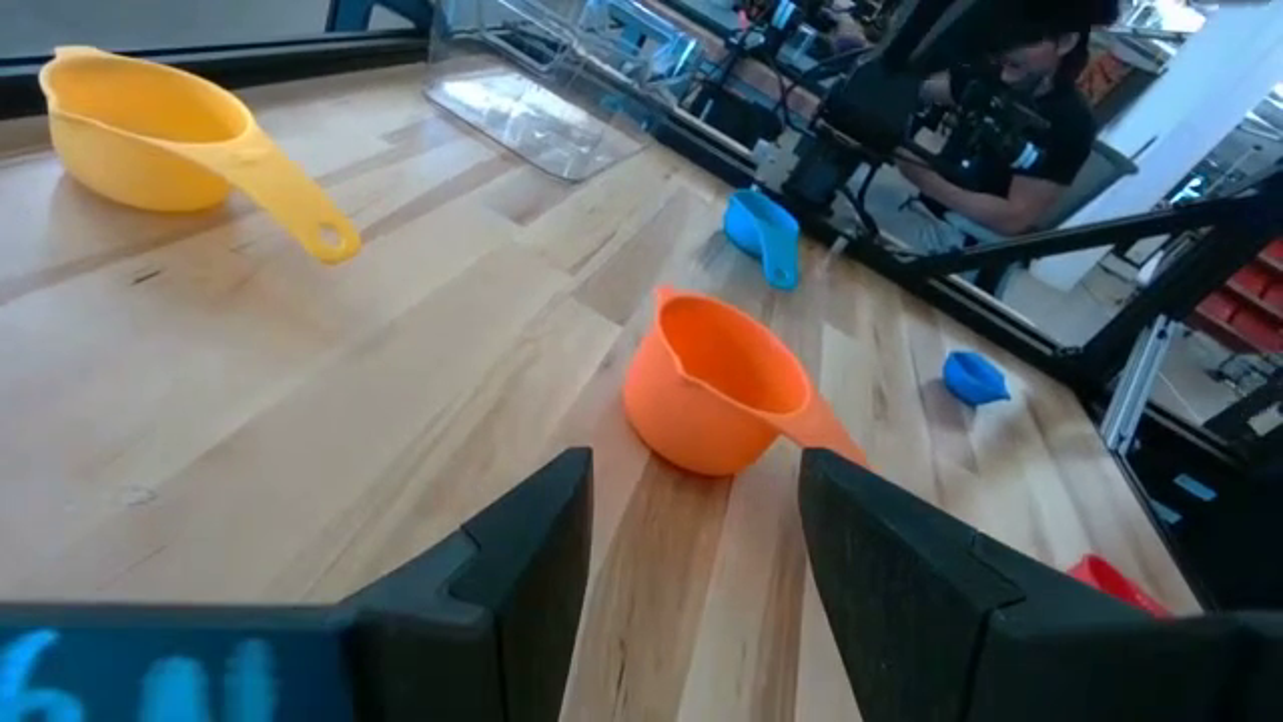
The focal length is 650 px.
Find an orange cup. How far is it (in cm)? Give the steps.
Location: (714, 424)
Endpoints: (634, 359), (850, 440)
Size in the image = sqrt((850 - 634)^2 + (440 - 359)^2) = 231 px
True size: about 10.8 cm
Depth = focal length * true size / size in the image = 650 * 10.8 / 231 = 30.4 cm
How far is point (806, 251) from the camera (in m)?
0.66
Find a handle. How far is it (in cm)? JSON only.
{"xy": [247, 159], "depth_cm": 27.2}
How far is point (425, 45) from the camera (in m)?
0.56
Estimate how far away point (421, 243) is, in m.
0.36
